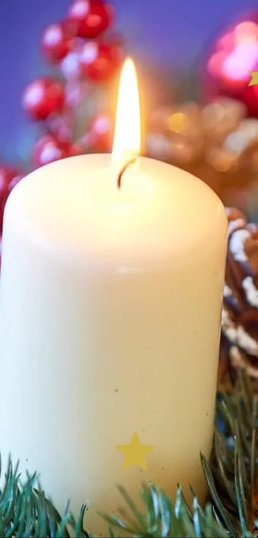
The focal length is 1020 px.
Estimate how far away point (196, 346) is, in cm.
28.1
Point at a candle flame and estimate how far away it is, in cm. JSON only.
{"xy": [127, 117], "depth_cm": 28.7}
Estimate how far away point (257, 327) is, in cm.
36.9
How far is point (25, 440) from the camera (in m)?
0.29
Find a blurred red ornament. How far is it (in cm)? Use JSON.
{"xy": [43, 98], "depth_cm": 35.9}
